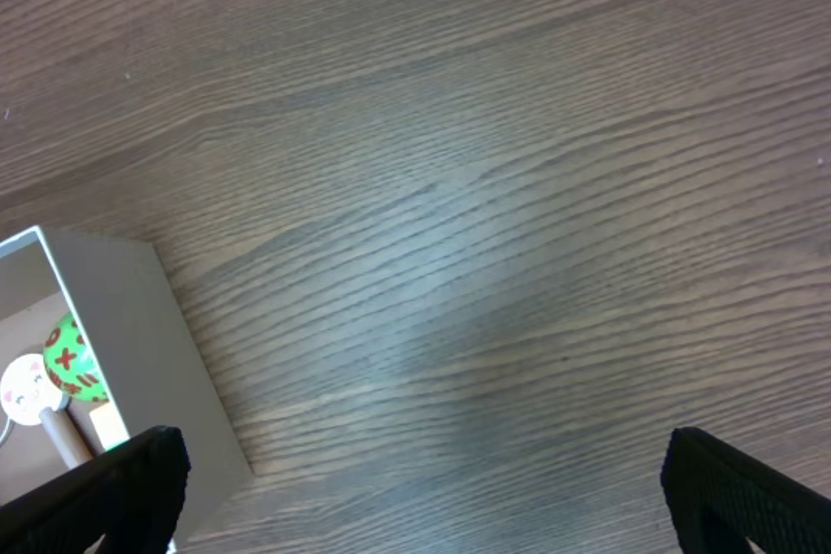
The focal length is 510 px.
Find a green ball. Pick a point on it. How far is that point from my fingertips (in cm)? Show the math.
Where the fingertips would meet: pixel (416, 457), depth ≈ 9.5 cm
Green ball: pixel (72, 368), depth ≈ 29.8 cm
Ahead = object depth − fingertip depth = 29.8 − 9.5 = 20.3 cm
Right of the fingertips ≈ -20.6 cm
Down from the fingertips ≈ 2.3 cm
Total distance = √(ahead² + right² + down²) = √(20.3² + (-20.6)² + 2.3²) = 29.0 cm
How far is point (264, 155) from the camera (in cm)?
36.4
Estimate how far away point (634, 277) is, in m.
0.342
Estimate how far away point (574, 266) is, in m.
0.345
